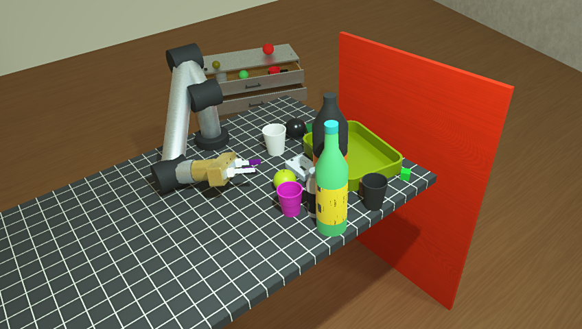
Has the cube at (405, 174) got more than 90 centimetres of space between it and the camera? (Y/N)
Y
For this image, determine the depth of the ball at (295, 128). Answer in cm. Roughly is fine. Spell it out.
One hundred thirty-five centimetres
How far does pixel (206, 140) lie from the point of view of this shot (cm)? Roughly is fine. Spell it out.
One hundred thirty-six centimetres
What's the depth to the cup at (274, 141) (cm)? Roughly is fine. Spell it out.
One hundred twenty-eight centimetres
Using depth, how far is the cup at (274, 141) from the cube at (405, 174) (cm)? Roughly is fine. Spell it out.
Forty centimetres
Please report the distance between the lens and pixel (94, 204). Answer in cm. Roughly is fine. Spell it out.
One hundred eighteen centimetres
